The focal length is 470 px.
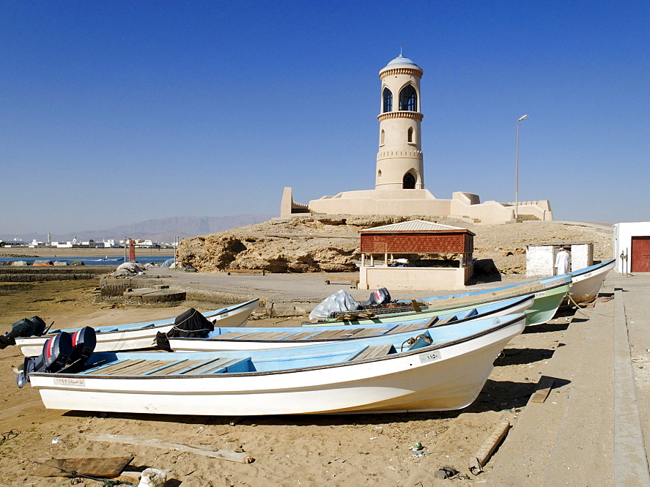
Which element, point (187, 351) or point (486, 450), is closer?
point (486, 450)

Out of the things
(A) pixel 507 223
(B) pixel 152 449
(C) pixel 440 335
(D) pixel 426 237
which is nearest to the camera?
(B) pixel 152 449

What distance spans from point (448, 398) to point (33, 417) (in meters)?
6.29

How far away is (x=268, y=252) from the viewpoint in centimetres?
3007

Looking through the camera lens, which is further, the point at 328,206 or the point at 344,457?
the point at 328,206

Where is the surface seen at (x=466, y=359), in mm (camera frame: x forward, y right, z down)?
(5893, 1769, 1460)

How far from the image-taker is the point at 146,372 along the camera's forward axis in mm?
6781

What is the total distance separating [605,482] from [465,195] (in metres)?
32.1

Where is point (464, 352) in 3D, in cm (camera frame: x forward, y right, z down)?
(576, 170, 134)

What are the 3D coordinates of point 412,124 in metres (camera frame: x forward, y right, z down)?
(37.78, 7.07, -9.63)

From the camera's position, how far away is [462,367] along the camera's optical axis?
19.6 ft

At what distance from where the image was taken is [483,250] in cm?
2497

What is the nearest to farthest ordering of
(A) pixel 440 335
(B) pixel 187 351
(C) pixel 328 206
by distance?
(A) pixel 440 335, (B) pixel 187 351, (C) pixel 328 206

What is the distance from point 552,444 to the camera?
468cm

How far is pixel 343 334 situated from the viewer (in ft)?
28.9

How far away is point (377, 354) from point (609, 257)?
21563 mm

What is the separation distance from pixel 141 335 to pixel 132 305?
1060cm

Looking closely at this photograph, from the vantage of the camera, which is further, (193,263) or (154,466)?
(193,263)

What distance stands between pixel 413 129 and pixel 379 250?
21274 millimetres

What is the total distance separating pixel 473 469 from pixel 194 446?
133 inches

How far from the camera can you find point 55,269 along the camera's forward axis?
4328 centimetres

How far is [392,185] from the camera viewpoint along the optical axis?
37.4 meters

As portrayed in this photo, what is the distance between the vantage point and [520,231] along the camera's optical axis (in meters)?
26.6
